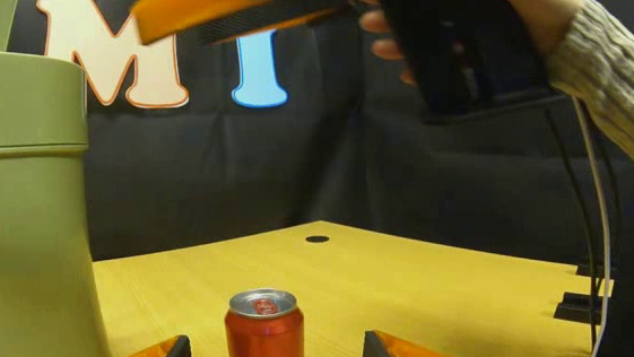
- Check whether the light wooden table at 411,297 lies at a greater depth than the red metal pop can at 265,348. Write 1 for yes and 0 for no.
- 1
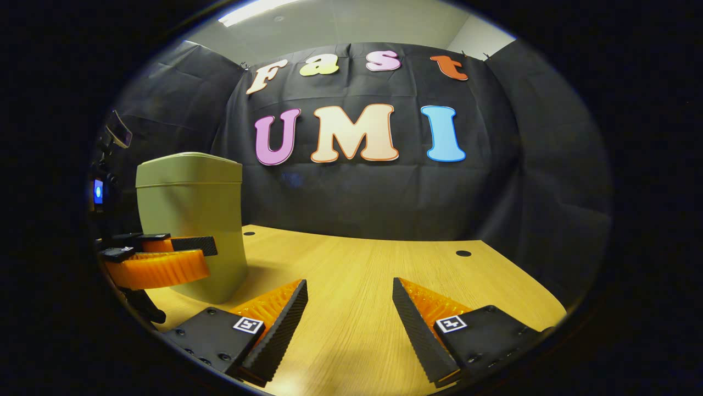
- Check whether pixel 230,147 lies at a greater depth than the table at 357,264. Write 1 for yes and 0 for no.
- 1
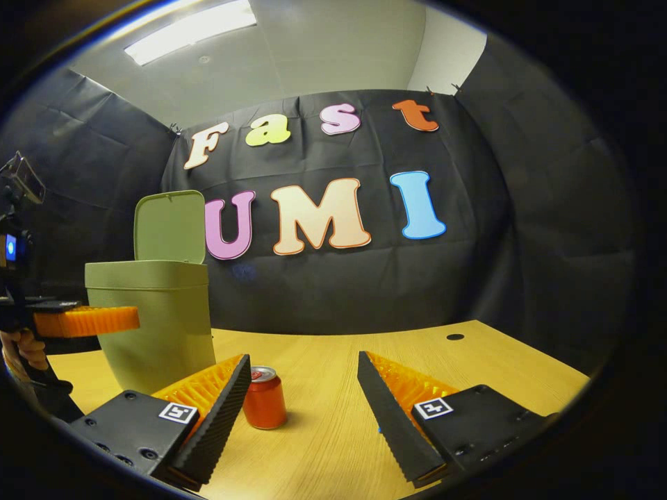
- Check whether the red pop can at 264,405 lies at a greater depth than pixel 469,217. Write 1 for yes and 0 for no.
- 0
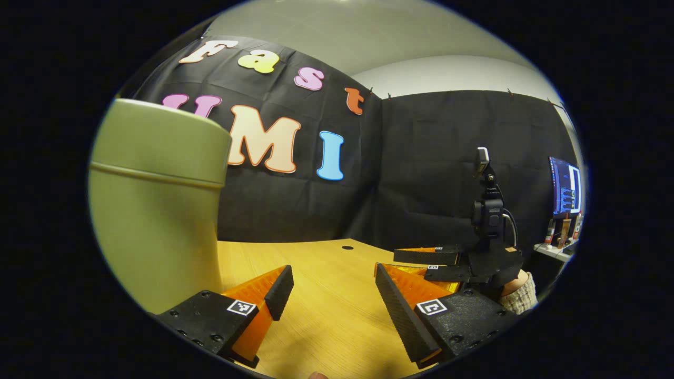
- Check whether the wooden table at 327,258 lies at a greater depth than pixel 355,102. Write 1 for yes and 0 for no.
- 0
